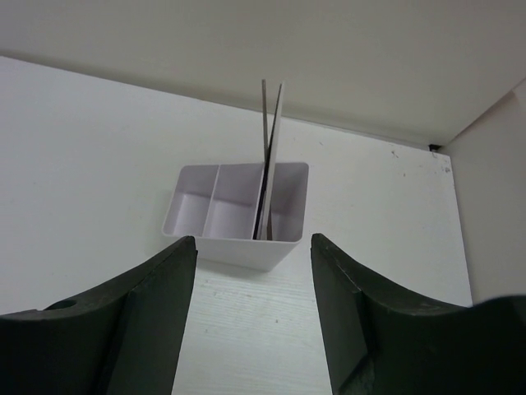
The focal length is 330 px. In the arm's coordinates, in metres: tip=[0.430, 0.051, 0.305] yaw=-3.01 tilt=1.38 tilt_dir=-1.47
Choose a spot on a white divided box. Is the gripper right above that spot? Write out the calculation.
White divided box: at (212, 209)
Where the gripper would land: (221, 325)
Offset right in the image ≈ -0.022 m
Offset up in the image ≈ 0.149 m
Image right, in the arm's axes = (cos(yaw), sin(yaw)) = (cos(-3.01), sin(-3.01)) = (-0.991, -0.131)
Image up, in the arm's axes = (-sin(yaw), cos(yaw)) = (0.131, -0.991)
Move = offset right * image right + offset up * image up = -0.022 * (-0.991, -0.131) + 0.149 * (0.131, -0.991) = (0.041, -0.145) m
Target = tip + move = (0.430, 0.051) + (0.041, -0.145) = (0.471, -0.094) m
Length of the move = sqrt(0.041^2 + (-0.145)^2) = 0.151 m
Lined up (within 0.02 m)? 0.151 >= 0.02, so no
